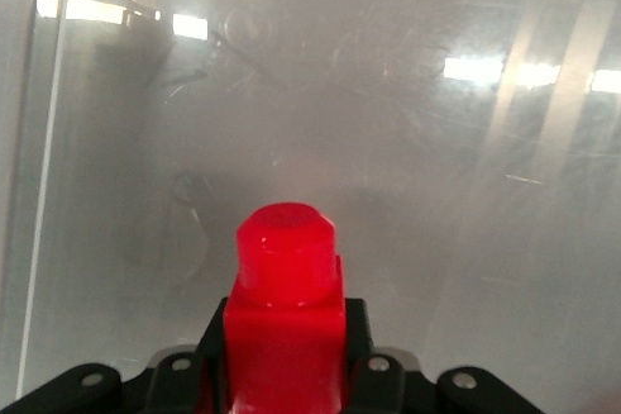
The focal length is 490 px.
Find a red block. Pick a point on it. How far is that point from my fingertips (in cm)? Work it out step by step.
Where the fingertips would meet: pixel (291, 346), depth ~ 16.4 cm
Red block: pixel (283, 289), depth ~ 12.3 cm
Forward = object depth - fingertip depth = 12.3 - 16.4 = -4.1 cm
Right of the fingertips ~ 0.1 cm
Down from the fingertips ~ -3.0 cm
Total distance = sqrt(forward**2 + right**2 + down**2) = sqrt((-4.1)**2 + 0.1**2 + (-3.0)**2) = 5.1 cm
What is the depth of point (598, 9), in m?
0.17
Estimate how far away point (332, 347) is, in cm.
12.3
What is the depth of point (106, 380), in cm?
11.1
